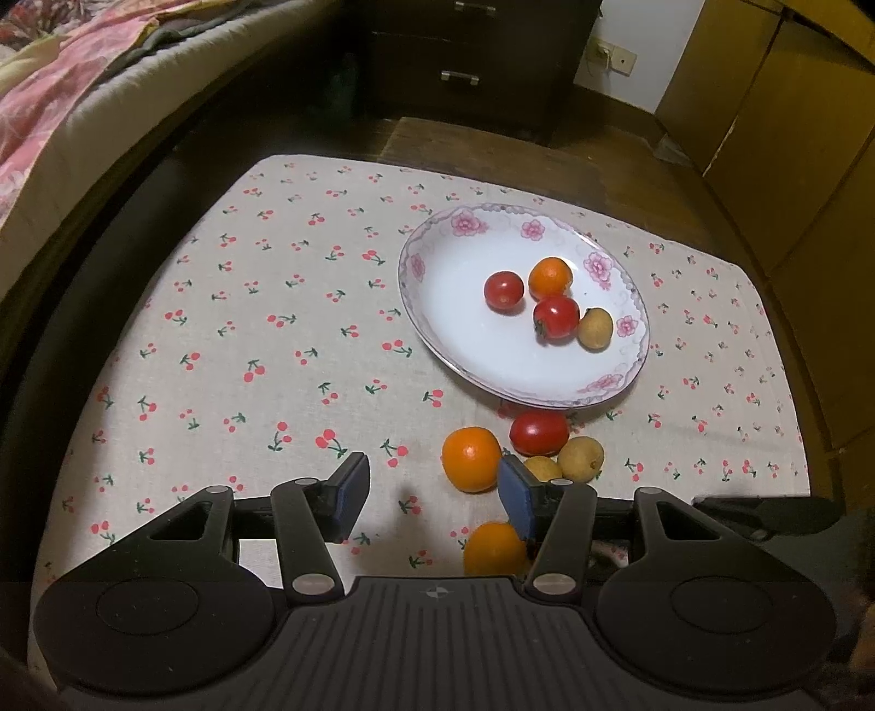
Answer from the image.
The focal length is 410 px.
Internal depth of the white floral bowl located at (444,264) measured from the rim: 2.8 cm
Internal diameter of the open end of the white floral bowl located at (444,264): 17.7 cm
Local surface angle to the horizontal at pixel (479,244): 23 deg
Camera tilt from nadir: 34 deg
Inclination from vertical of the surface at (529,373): 85 deg
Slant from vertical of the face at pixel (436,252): 51 deg
